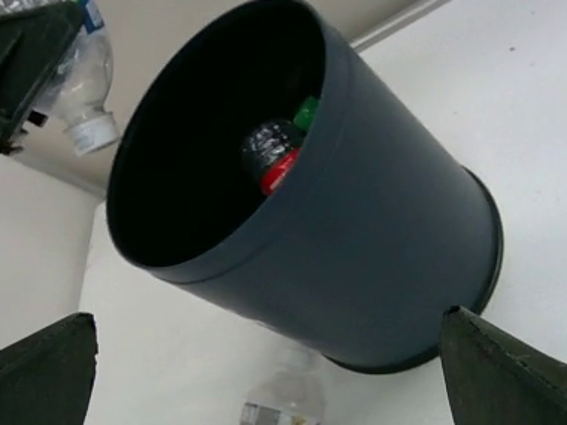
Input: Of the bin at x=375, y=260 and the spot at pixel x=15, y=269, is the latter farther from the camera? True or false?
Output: true
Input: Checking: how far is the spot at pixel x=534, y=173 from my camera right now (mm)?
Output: 531 millimetres
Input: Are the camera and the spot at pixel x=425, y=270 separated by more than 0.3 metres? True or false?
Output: true
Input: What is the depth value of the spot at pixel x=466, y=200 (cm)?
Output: 48.7 centimetres
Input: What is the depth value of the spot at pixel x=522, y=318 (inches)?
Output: 18.9 inches
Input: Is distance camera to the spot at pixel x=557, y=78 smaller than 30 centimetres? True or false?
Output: false
